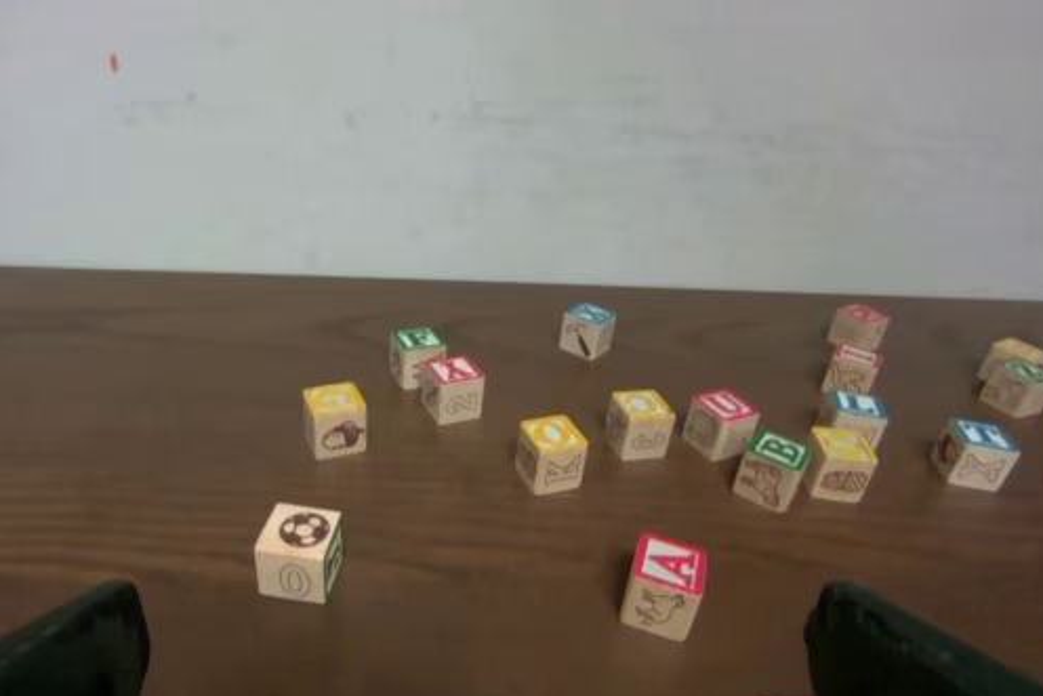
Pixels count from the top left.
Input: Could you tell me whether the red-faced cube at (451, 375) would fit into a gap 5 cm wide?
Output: yes
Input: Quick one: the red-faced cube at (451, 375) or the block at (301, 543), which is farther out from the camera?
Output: red-faced cube
